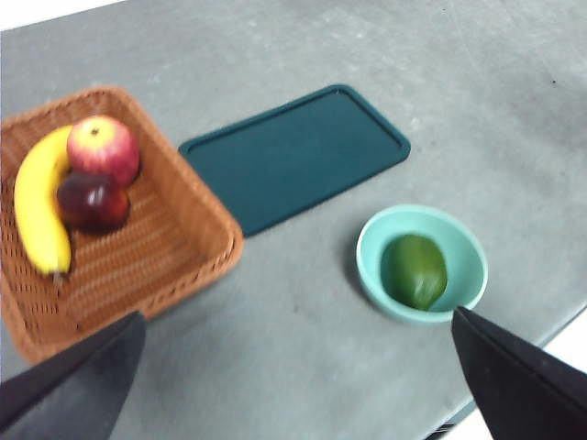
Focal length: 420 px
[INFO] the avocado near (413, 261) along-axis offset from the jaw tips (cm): 25
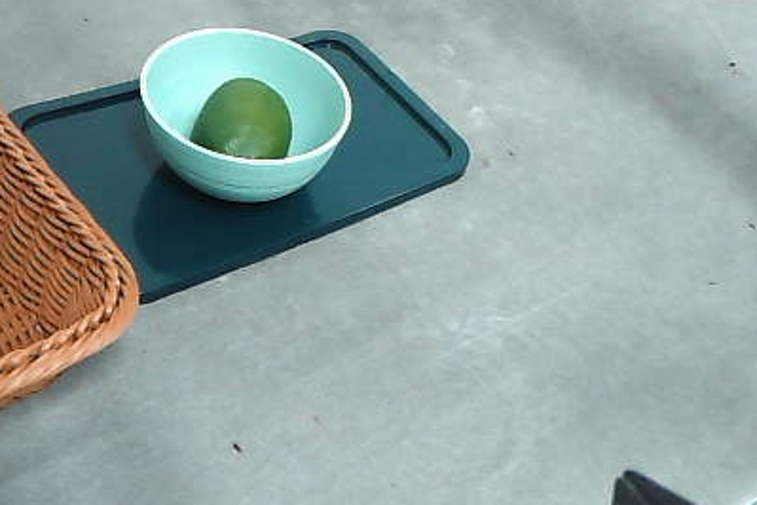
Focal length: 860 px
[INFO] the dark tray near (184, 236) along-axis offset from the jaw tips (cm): 36
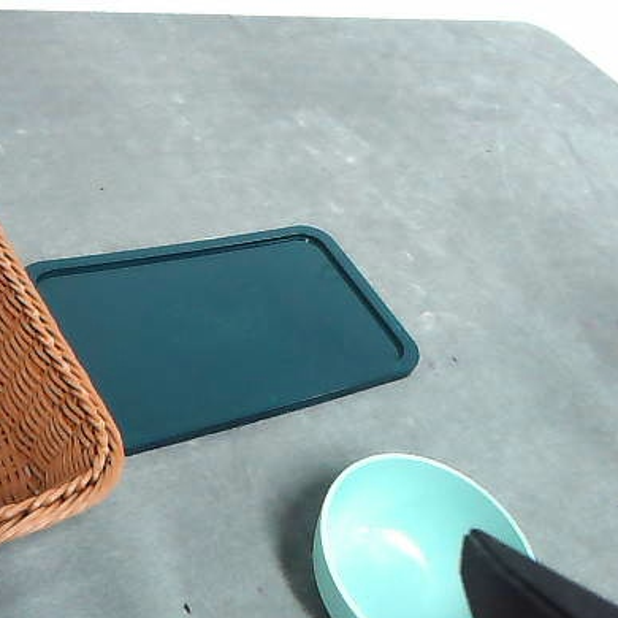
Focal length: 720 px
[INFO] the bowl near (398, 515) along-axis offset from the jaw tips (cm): 27
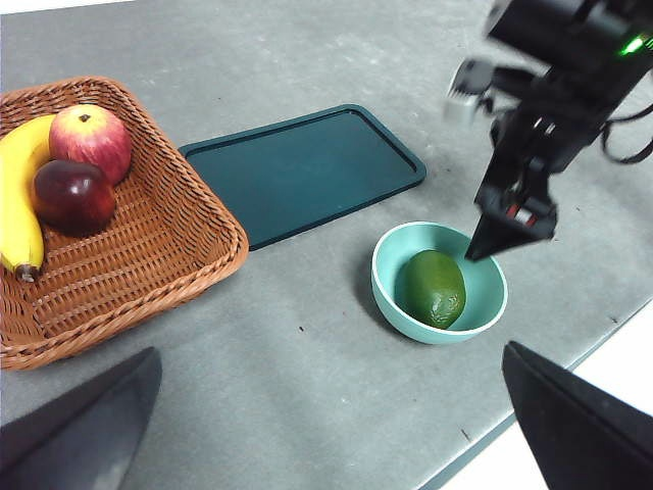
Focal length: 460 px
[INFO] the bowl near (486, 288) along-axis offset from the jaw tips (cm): 28
